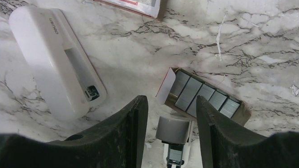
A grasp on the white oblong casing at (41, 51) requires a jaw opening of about 4.8 centimetres.
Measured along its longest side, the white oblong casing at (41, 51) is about 10.1 centimetres.
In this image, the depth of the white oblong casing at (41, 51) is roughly 15.8 centimetres.
